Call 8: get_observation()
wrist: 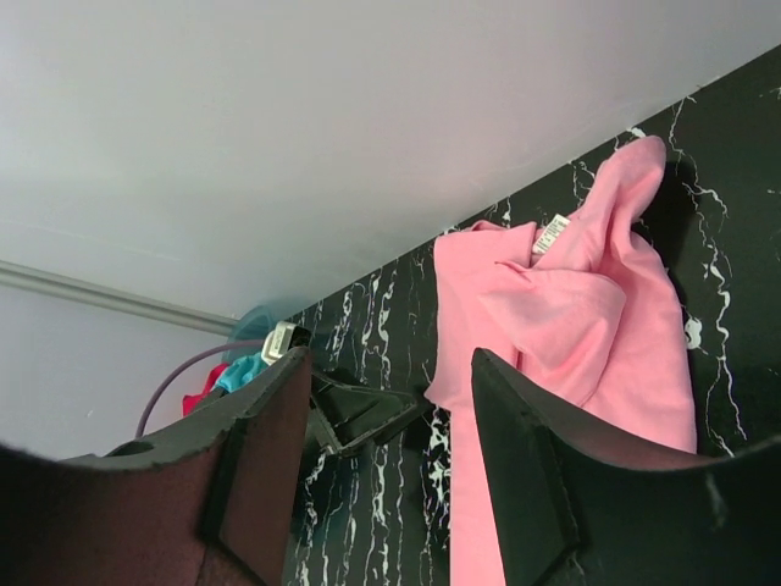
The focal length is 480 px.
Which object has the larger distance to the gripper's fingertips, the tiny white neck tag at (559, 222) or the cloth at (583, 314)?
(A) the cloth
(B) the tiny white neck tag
B
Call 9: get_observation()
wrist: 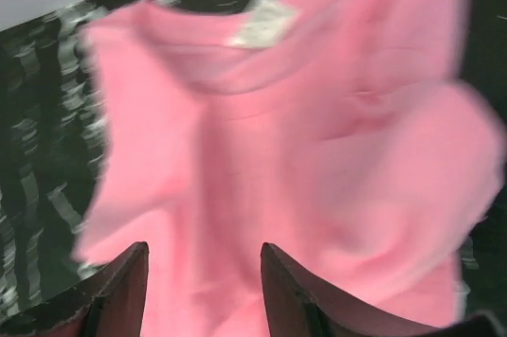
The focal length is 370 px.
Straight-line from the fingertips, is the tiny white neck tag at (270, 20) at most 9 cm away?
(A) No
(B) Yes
A
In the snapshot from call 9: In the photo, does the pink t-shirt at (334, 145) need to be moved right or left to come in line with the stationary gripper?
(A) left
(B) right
A
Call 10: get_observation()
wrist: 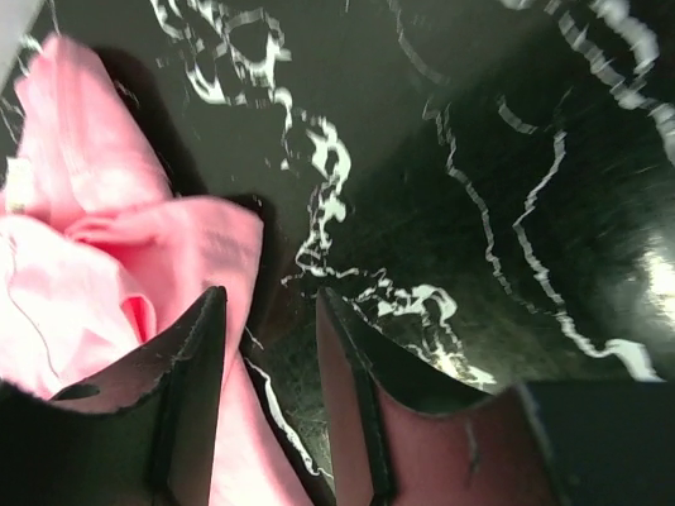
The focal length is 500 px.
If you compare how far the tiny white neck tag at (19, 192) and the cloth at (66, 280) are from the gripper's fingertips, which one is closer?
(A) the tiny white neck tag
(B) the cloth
B
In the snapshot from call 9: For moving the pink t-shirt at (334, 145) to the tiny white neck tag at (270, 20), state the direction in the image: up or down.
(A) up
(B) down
A
